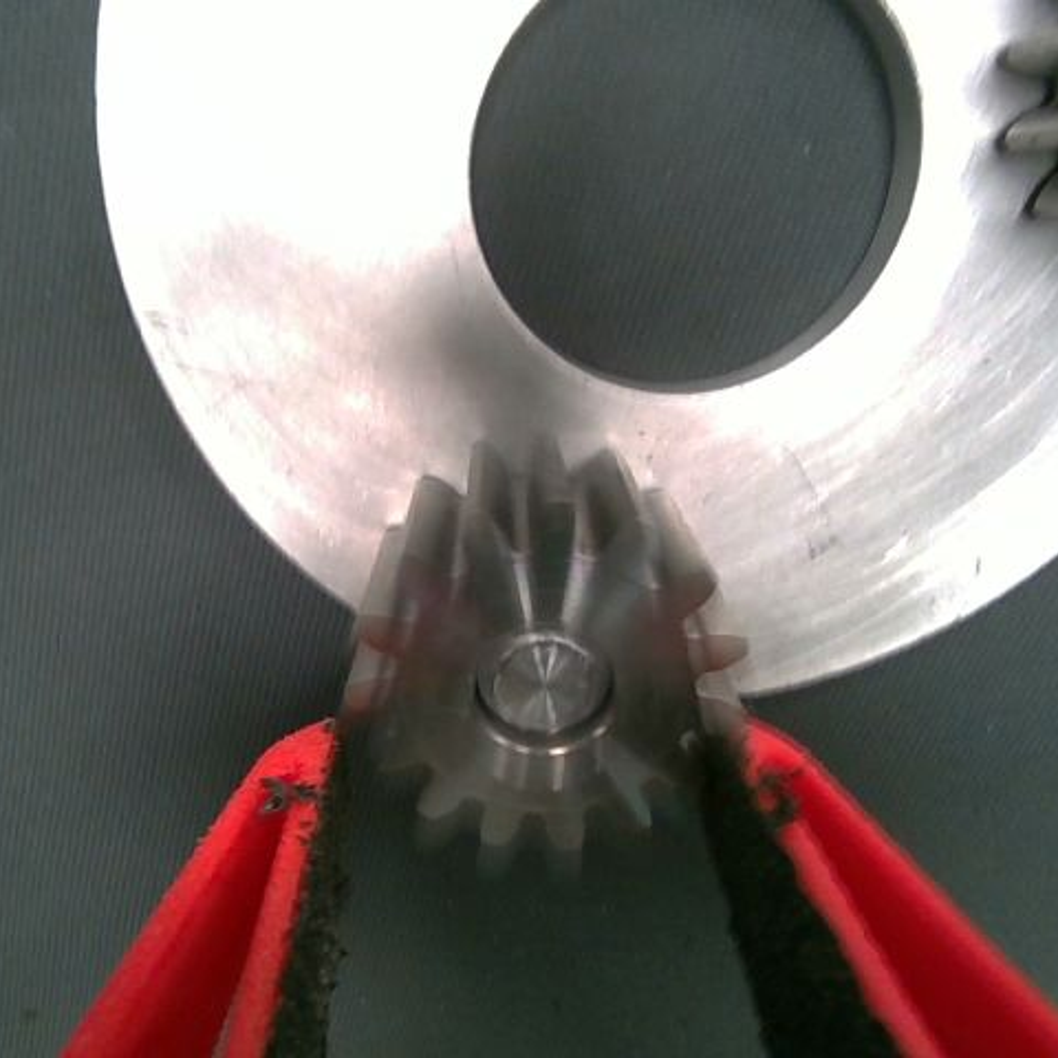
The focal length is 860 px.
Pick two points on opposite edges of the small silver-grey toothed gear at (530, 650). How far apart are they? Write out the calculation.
Physical size ≈ 4.9 cm
Endpoints: (427, 478), (637, 828)
Apparent size = √((637 - 427)² + (828 - 478)²) = 408 px
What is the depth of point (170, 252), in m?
0.103
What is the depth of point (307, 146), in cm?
9.9
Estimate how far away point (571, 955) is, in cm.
14.5
